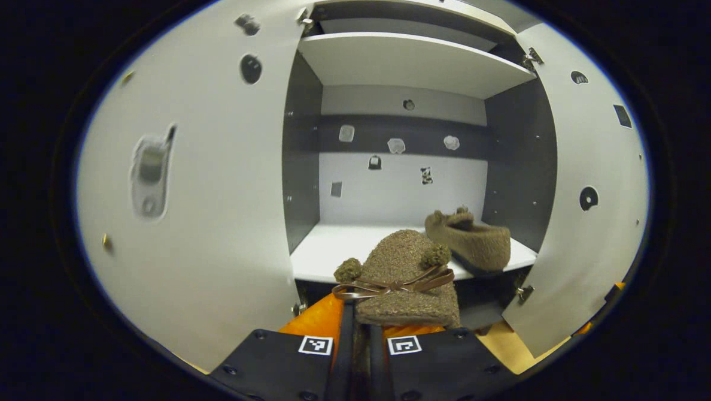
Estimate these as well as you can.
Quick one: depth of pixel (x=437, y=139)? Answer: 539 mm
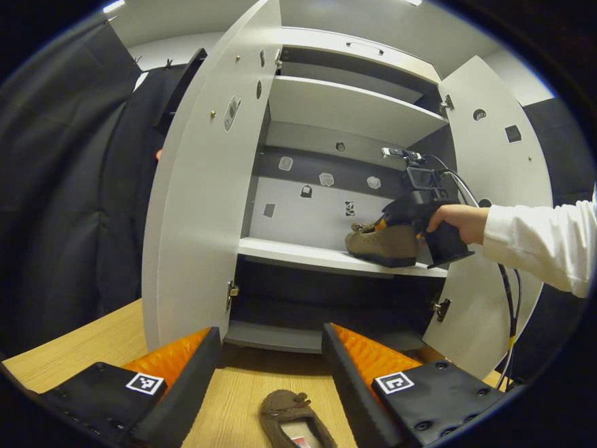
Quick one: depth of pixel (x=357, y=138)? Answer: 791 mm
